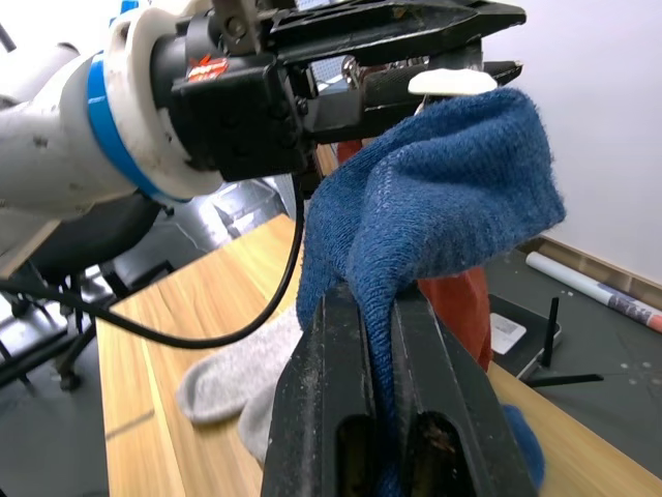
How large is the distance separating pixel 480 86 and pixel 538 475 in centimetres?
23.9

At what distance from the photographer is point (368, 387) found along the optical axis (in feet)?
0.20

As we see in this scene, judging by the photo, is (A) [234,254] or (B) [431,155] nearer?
(B) [431,155]

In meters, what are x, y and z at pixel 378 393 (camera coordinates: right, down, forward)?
(0.008, 0.025, 0.070)

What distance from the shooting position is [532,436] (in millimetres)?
259

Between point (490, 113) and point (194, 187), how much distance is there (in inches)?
4.24

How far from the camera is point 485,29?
10.7cm

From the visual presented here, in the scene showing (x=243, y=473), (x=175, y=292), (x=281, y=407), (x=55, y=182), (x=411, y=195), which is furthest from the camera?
(x=175, y=292)

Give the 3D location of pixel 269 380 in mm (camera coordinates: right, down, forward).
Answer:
(-56, 117, 359)

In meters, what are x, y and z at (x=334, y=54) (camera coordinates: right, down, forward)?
(0.000, -0.055, 0.115)

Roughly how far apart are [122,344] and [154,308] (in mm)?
87

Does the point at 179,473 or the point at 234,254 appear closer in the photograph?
the point at 179,473

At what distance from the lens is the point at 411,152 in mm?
95

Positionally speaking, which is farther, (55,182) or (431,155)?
(55,182)

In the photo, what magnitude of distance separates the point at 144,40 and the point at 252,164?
0.05 meters

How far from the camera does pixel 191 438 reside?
342 mm

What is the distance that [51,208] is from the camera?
164 mm

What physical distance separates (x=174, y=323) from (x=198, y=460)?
0.757 feet

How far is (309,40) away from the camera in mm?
122

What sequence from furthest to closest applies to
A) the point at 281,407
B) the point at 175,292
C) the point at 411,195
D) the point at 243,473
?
the point at 175,292 → the point at 243,473 → the point at 411,195 → the point at 281,407

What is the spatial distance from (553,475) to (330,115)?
25.6cm

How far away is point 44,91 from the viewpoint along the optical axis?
0.13 m

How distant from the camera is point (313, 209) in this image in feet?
0.36
